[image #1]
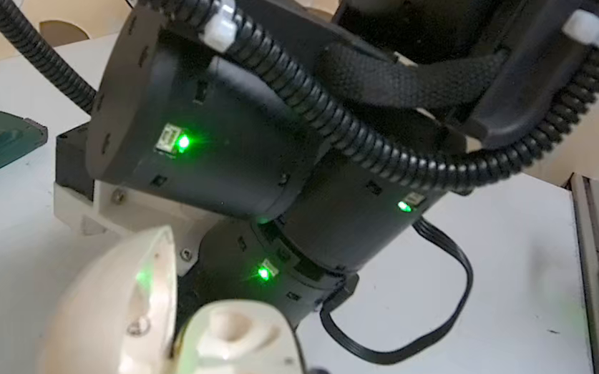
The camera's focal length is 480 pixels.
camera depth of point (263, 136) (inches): 5.2
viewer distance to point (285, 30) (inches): 4.8
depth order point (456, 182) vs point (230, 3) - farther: point (456, 182)
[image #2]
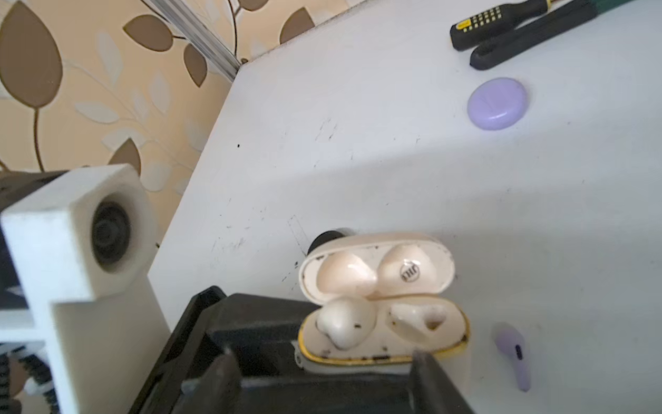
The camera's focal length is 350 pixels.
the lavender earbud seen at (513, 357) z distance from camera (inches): 9.4
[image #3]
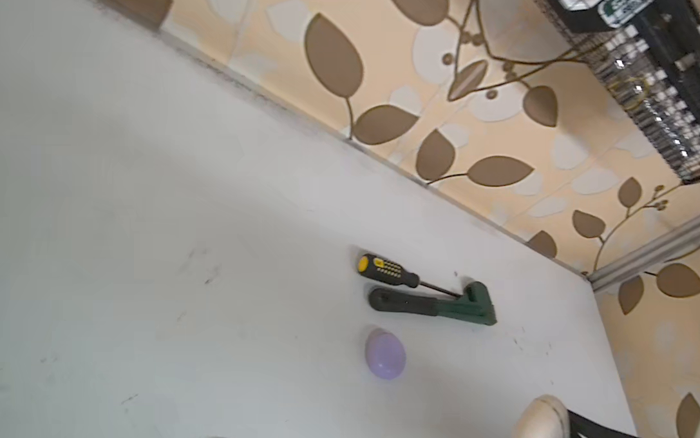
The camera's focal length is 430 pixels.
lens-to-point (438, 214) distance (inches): 27.5
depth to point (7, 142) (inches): 16.2
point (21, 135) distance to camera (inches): 16.5
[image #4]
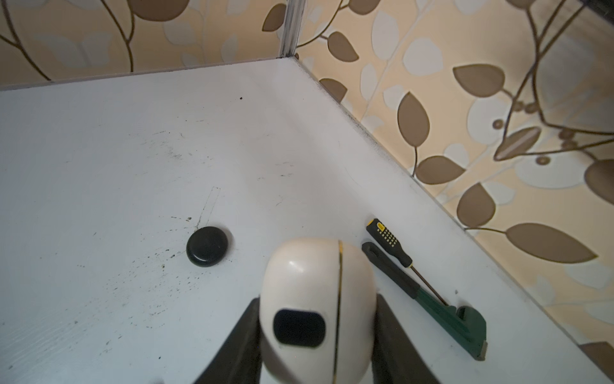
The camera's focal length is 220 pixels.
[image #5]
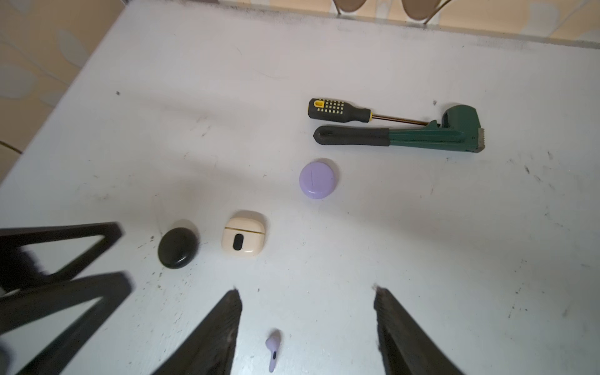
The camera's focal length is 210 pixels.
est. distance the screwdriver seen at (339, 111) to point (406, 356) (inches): 10.9
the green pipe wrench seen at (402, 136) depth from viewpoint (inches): 11.5
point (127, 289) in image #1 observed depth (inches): 3.1
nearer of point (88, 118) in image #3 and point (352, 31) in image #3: point (88, 118) in image #3
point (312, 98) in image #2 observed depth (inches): 20.6
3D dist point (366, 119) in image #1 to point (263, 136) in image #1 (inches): 1.3
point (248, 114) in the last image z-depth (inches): 13.6
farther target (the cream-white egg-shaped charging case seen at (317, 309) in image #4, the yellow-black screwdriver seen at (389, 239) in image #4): yellow-black screwdriver
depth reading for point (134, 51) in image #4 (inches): 17.4
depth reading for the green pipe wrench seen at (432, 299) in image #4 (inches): 13.3
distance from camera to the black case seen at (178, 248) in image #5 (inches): 10.6
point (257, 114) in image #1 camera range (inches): 5.1
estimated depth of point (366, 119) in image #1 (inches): 5.8
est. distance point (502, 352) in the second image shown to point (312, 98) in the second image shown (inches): 15.5
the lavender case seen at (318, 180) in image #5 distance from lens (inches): 11.0
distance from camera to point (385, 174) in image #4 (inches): 19.3
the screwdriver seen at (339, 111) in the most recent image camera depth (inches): 11.8
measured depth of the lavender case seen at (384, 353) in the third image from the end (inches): 18.9
